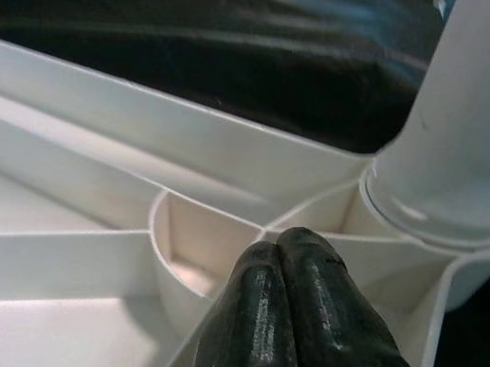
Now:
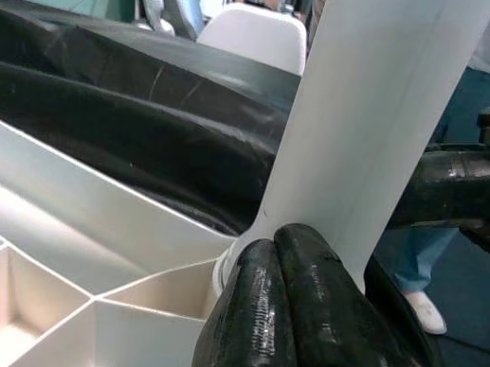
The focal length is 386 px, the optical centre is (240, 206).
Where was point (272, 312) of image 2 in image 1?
on the gripper
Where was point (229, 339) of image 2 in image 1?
on the gripper
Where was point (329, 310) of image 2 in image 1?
on the gripper
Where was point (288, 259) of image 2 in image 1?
on the gripper
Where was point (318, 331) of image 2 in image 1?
on the gripper
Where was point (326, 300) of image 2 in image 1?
on the gripper
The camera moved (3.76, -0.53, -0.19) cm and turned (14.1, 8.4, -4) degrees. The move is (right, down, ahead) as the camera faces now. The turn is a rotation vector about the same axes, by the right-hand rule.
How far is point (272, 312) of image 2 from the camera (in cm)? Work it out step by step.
In image 1: it moves with the camera, so can't triangulate
Depth ≈ 6.3 cm
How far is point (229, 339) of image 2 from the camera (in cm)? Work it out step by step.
In image 1: it moves with the camera, so can't triangulate
Depth ≈ 5.9 cm
